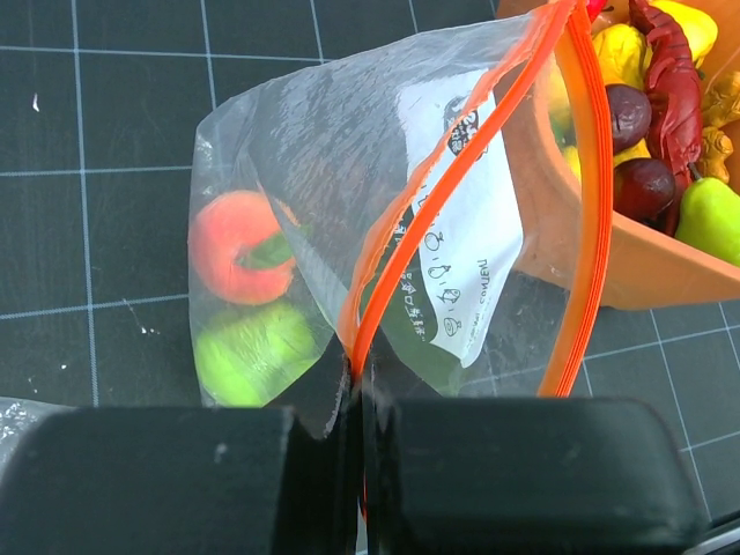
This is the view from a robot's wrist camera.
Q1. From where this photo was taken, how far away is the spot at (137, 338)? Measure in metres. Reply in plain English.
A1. The spot at (137, 338) is at a depth of 0.335 m.

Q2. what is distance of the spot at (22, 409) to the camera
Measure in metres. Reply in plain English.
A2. The z-distance from the camera to the spot at (22, 409) is 0.304 m.

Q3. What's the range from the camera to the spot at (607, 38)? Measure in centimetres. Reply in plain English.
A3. In camera coordinates, the spot at (607, 38) has a depth of 44.0 cm.

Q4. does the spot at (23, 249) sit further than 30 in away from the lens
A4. no

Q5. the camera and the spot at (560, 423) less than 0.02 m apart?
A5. no

